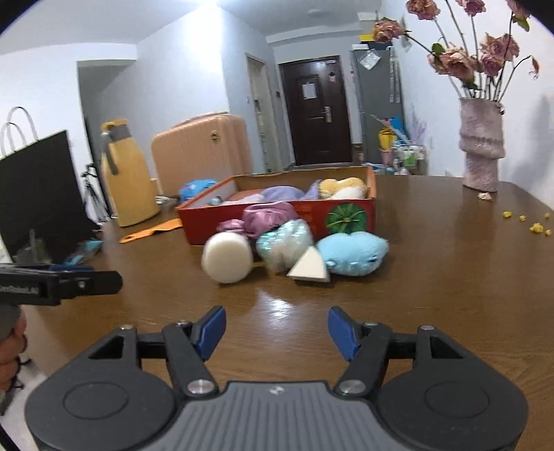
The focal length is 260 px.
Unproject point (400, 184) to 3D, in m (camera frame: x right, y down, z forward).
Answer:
(0.314, -0.169, 0.594)

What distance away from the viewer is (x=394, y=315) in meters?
0.229

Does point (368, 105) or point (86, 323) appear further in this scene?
point (368, 105)

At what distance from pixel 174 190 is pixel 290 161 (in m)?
4.361

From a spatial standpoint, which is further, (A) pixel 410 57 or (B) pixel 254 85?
(B) pixel 254 85

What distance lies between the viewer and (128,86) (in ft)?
8.899

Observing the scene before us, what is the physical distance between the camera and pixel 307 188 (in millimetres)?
557

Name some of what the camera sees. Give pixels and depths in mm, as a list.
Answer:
- blue plush [353,253]: 281 mm

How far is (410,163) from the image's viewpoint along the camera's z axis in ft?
5.858

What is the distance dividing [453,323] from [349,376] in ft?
0.677

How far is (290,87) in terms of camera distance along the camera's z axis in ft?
13.689

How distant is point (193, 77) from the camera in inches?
98.04

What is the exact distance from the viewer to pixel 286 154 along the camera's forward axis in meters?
4.602

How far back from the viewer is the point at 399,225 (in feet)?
1.296

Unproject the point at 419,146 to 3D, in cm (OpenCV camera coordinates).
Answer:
(116.3, -84.8, 176.0)

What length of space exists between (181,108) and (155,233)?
293.6cm

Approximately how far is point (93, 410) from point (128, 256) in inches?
19.77
